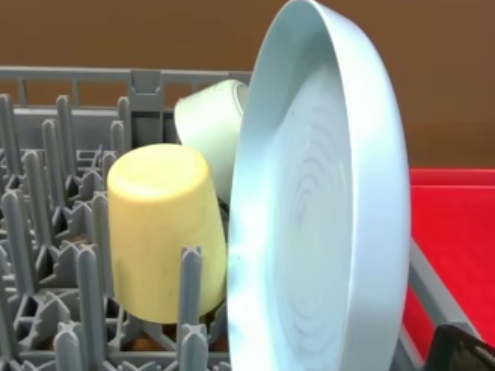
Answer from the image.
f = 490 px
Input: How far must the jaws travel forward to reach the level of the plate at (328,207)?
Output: 11.9 cm.
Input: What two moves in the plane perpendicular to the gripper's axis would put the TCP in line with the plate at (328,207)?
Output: 6.0 cm right, 3.6 cm down.
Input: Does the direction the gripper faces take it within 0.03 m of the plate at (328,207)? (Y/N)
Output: N.
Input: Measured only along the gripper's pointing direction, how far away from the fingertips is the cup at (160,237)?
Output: 14.3 cm.
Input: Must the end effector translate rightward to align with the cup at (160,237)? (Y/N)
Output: N.
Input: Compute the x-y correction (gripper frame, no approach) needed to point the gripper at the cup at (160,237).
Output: 1.6 cm left, 6.8 cm down.
